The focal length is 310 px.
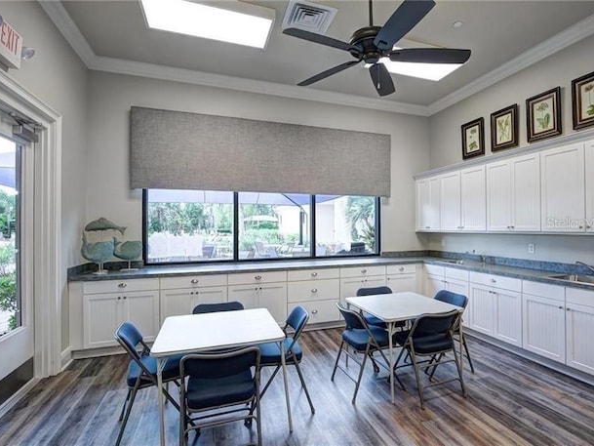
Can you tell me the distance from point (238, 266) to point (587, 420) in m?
3.51

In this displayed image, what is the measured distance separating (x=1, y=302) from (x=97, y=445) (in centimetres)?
140

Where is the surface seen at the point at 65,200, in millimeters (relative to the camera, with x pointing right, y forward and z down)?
(-2367, 3139, -229)

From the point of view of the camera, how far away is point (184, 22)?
2.88 meters

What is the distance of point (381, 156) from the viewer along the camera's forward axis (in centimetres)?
499

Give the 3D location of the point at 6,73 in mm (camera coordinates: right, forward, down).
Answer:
(-2058, 2173, -1056)

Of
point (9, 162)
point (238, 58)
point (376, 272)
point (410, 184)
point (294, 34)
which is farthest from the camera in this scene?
point (410, 184)

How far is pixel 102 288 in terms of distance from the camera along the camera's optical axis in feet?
10.8

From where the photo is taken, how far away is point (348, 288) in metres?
4.25

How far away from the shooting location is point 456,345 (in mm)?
3609

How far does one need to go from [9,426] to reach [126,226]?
2155 millimetres

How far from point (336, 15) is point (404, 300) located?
2.81m

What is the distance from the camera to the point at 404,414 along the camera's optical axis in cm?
232

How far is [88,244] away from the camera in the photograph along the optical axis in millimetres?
3420

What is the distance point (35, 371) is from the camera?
281 cm

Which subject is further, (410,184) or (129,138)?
(410,184)

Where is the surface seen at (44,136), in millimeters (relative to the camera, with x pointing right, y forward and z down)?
(-2322, 2818, -797)

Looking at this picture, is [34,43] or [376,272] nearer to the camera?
[34,43]

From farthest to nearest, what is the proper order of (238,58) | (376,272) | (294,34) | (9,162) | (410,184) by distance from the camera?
(410,184) > (376,272) > (238,58) > (9,162) > (294,34)

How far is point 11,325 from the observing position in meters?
2.56

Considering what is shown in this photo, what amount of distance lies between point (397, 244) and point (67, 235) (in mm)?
4525

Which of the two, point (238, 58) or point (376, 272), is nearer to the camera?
point (238, 58)

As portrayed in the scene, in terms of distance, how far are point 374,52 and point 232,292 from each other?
9.60ft
